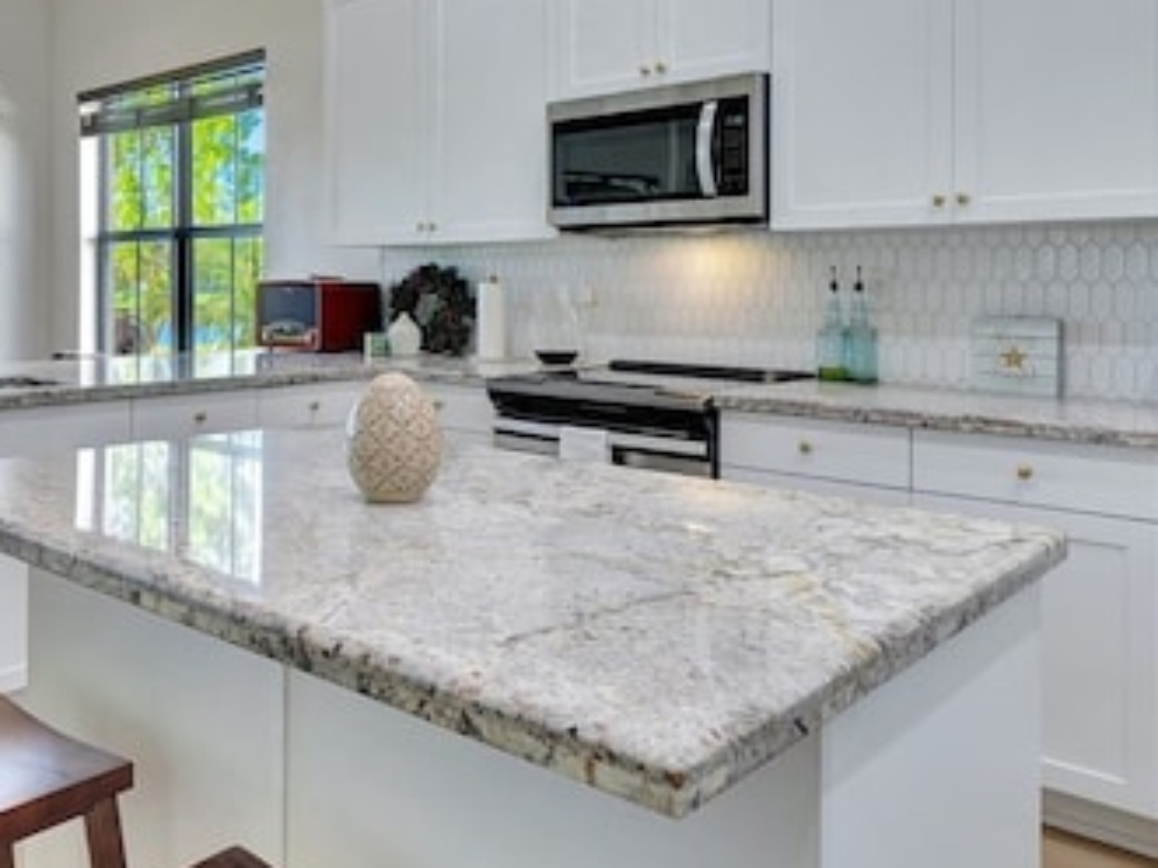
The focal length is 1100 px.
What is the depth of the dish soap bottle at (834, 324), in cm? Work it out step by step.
Endpoints: (832, 268), (831, 382)
Real size ≈ 34.3 cm
Apparent size = √((832 − 831)² + (382 − 268)²) = 114 px
Depth = focal length × real size ÷ apparent size = 1100 × 34.3 ÷ 114 = 331.0 cm
